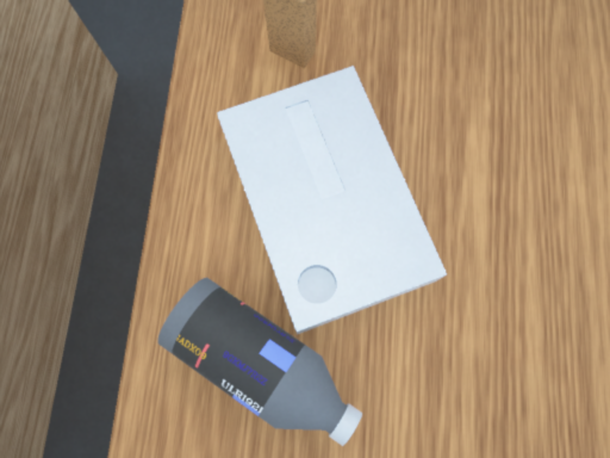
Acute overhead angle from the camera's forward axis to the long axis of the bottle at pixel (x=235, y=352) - 54°
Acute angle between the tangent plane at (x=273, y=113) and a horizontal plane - 0°
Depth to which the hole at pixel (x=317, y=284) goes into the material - 1.5 cm
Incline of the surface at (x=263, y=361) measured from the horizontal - 9°
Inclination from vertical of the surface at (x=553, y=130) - 90°
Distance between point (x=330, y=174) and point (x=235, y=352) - 17.7 cm
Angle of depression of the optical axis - 76°
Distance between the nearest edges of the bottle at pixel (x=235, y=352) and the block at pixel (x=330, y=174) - 0.4 cm
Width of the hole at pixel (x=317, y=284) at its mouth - 3.3 cm
